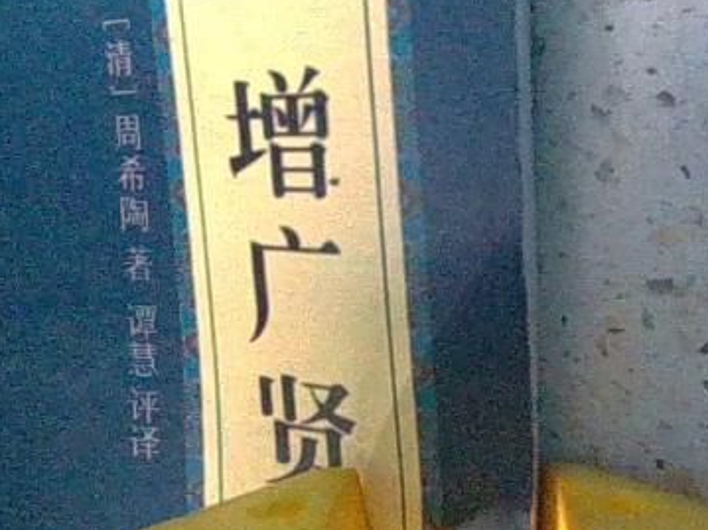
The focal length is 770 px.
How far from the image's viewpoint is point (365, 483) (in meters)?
0.092

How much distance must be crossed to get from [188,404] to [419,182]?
4.3 centimetres

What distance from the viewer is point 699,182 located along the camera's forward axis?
7.7cm

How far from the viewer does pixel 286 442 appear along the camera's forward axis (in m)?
0.096

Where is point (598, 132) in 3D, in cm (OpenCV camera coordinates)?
(2.6, -1.4, 8.1)

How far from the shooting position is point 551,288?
0.087 metres

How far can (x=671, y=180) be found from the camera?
0.255 feet

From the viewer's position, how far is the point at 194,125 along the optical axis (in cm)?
9.2

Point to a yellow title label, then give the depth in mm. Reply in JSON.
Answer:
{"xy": [300, 213], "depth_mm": 88}

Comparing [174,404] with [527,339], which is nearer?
[527,339]

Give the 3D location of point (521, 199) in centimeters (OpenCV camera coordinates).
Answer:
(1.7, -0.7, 7.6)

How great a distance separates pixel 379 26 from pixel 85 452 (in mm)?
70

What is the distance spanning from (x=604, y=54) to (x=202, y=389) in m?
0.062

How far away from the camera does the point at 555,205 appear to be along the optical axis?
8.5 centimetres

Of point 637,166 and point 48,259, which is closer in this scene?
point 637,166

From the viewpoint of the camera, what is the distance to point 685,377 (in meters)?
0.081

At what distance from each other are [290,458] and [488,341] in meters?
0.030
